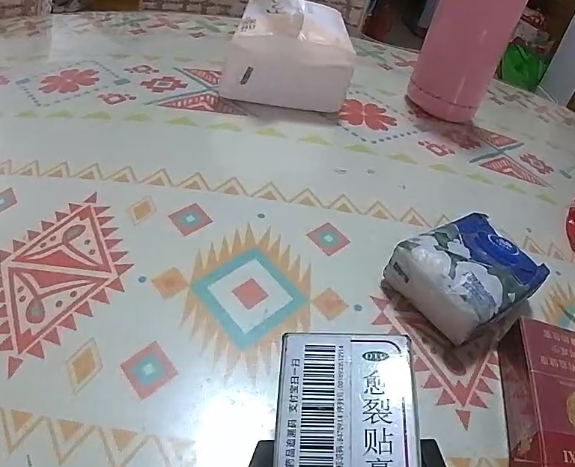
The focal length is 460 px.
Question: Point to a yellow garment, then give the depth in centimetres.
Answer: Not in the image.

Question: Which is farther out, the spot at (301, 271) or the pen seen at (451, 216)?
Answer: No pen visible.

